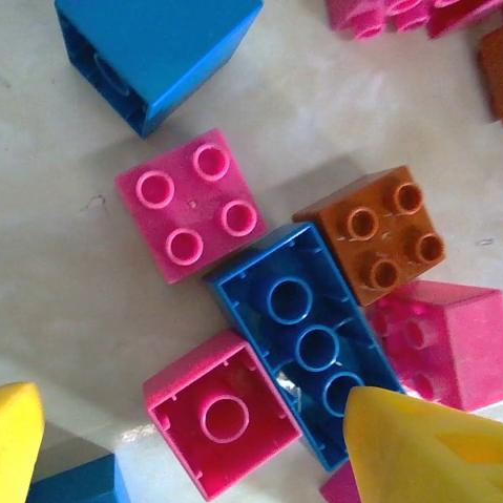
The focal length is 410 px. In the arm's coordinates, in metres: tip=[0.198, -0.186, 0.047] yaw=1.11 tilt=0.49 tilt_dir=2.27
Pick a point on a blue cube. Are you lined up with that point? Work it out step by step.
Blue cube: pixel (93, 482)
Going straight down, the gripper lands at: (180, 383)
Error right in the image ~ -0.022 m
Error up in the image ~ -0.031 m
Image right, in the arm's axes = (cos(yaw), sin(yaw)) = (cos(1.11), sin(1.11)) = (0.445, 0.896)
Image up, in the arm's axes = (-sin(yaw), cos(yaw)) = (-0.896, 0.445)
Move = error right * image right + error up * image up = -0.022 * (0.445, 0.896) + (-0.031) * (-0.896, 0.445) = (0.018, -0.034) m
New position = tip + move = (0.198, -0.186) + (0.018, -0.034) = (0.216, -0.220) m
Distance to move = sqrt(0.018**2 + (-0.034)**2) = 0.038 m
Lined up (within 0.02 m)? 0.038 >= 0.02, so no
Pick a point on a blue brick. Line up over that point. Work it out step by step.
Blue brick: pixel (285, 293)
Going straight down, the gripper lands at: (180, 383)
Error right in the image ~ 0.031 m
Error up in the image ~ 0.023 m
Image right, in the arm's axes = (cos(yaw), sin(yaw)) = (cos(1.11), sin(1.11)) = (0.445, 0.896)
Image up, in the arm's axes = (-sin(yaw), cos(yaw)) = (-0.896, 0.445)
Move = error right * image right + error up * image up = 0.031 * (0.445, 0.896) + 0.023 * (-0.896, 0.445) = (-0.007, 0.038) m
New position = tip + move = (0.198, -0.186) + (-0.007, 0.038) = (0.191, -0.148) m
Distance to move = sqrt((-0.007)**2 + 0.038**2) = 0.039 m
Already lined up (within 0.02 m)? 0.039 >= 0.02, so no
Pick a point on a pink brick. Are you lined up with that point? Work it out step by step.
Pink brick: pixel (216, 409)
Going straight down, the gripper lands at: (180, 383)
Error right in the image ~ 0.011 m
Error up in the image ~ -0.009 m
Image right, in the arm's axes = (cos(yaw), sin(yaw)) = (cos(1.11), sin(1.11)) = (0.445, 0.896)
Image up, in the arm's axes = (-sin(yaw), cos(yaw)) = (-0.896, 0.445)
Move = error right * image right + error up * image up = 0.011 * (0.445, 0.896) + (-0.009) * (-0.896, 0.445) = (0.013, 0.006) m
New position = tip + move = (0.198, -0.186) + (0.013, 0.006) = (0.211, -0.180) m
Distance to move = sqrt(0.013**2 + 0.006**2) = 0.014 m
Lined up (within 0.02 m)? 0.014 < 0.02, so yes
